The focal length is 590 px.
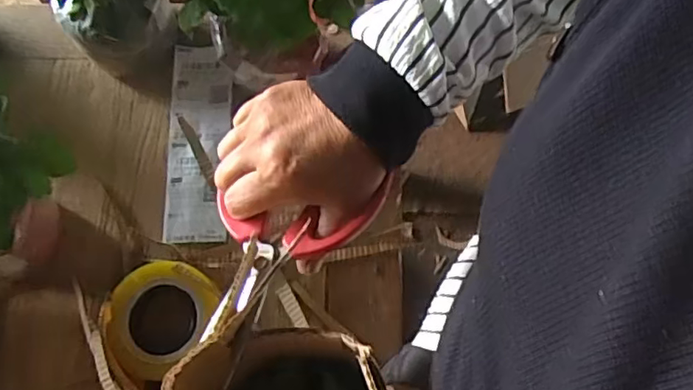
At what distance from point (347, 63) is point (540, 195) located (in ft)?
0.649

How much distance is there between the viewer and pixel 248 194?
0.370m

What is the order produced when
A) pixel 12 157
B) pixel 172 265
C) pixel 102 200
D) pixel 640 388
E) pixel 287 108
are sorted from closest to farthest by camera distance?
pixel 640 388
pixel 287 108
pixel 12 157
pixel 172 265
pixel 102 200

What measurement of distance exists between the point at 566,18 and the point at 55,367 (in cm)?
60.2

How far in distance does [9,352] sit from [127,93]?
326 millimetres

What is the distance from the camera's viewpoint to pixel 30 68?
739mm

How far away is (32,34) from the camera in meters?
0.765

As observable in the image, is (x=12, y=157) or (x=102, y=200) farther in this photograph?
(x=102, y=200)

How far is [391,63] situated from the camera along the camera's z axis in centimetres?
35.1

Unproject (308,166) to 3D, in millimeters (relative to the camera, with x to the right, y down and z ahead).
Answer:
(-23, -17, 361)

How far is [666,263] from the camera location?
0.161 meters

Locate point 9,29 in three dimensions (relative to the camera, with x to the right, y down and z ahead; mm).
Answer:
(-433, -213, 760)

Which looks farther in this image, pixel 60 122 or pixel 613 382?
pixel 60 122

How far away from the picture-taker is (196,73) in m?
0.750

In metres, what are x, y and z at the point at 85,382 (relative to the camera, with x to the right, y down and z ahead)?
(-0.279, 0.200, 0.631)

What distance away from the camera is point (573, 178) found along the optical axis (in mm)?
202

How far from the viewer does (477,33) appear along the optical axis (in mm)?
352

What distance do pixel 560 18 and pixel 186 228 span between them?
479 millimetres

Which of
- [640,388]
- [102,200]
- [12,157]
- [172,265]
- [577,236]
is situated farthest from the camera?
[102,200]

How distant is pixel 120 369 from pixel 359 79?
1.319ft

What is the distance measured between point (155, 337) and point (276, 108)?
1.161 feet

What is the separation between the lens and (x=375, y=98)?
354mm
